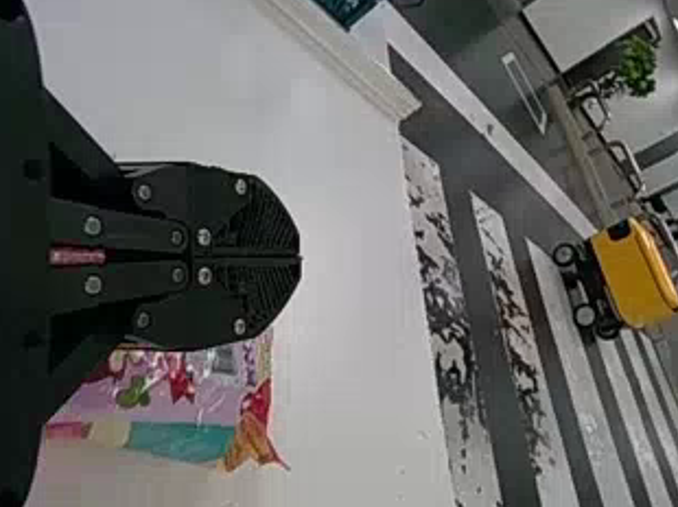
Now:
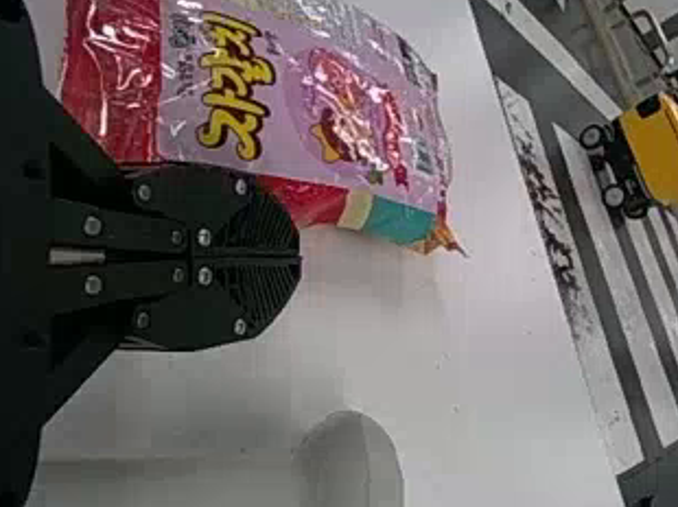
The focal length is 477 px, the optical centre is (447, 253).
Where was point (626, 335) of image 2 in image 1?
[593, 467]
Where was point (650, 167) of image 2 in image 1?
[621, 289]
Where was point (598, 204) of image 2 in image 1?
[568, 322]
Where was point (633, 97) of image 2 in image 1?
[608, 217]
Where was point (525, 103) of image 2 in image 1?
[499, 219]
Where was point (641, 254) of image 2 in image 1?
[613, 377]
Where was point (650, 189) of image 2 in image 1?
[621, 311]
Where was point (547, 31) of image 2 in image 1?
[527, 153]
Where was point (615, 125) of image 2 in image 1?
[587, 245]
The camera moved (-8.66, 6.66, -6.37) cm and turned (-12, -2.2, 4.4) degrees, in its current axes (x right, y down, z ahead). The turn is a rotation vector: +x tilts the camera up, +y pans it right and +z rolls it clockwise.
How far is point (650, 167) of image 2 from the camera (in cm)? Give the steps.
In image 1: (621, 289)
Lens distortion: small
Without the rotation = (621, 289) rotated by (12, 2.2, -4.4) degrees = (642, 174)
Parallax in x = 642 - 650 = -8 px, too small to triangulate
Estimated depth: about 347.2 cm
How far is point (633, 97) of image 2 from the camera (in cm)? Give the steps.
In image 1: (608, 217)
Lens distortion: small
Without the rotation = (608, 217) rotated by (12, 2.2, -4.4) degrees = (629, 98)
Parallax in x = 629 - 633 = -4 px, too small to triangulate
Estimated depth: about 649.5 cm
